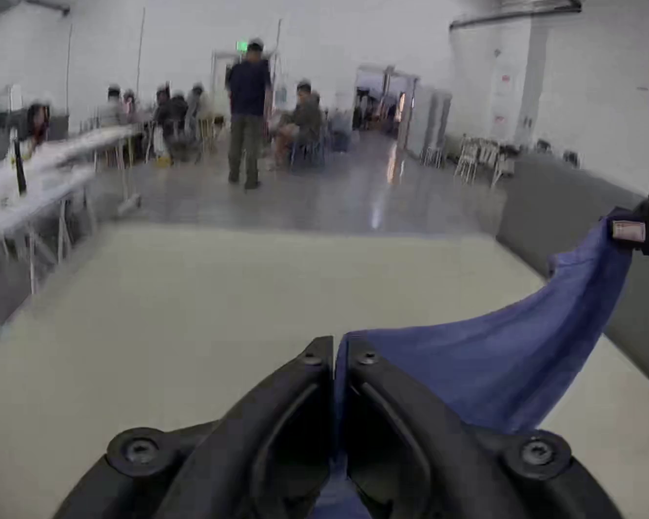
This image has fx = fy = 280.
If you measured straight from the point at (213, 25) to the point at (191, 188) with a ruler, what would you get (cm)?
471.3 cm
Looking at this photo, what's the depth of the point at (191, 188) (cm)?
315.9 cm
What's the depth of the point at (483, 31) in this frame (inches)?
201.7 in
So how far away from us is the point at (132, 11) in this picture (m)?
3.742 m
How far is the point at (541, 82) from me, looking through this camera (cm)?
489.7 cm
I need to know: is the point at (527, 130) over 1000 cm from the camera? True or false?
false
